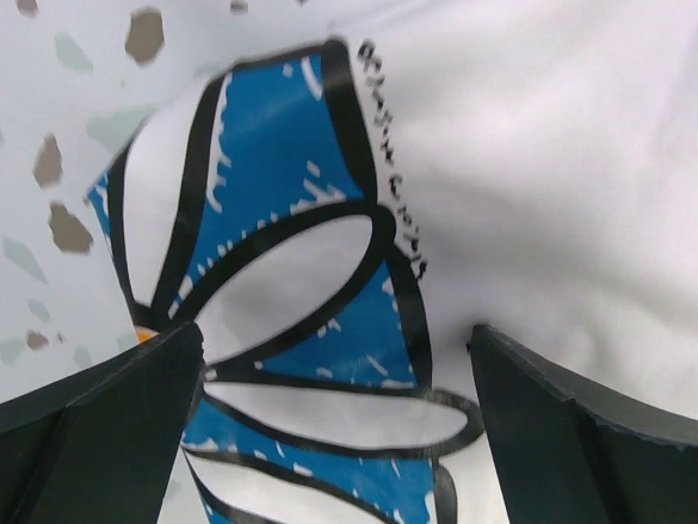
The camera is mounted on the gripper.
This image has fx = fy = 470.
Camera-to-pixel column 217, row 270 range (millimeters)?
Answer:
164 millimeters.
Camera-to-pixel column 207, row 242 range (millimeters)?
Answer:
160 millimeters.
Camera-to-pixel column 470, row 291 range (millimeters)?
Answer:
154 millimeters.
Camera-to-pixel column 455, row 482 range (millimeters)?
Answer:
171 millimeters.
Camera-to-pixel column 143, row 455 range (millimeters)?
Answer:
110 millimeters.
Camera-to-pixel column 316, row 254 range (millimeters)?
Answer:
157 millimeters.
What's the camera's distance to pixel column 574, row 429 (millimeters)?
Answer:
79 millimeters.
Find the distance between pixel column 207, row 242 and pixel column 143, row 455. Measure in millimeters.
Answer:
73 millimeters.
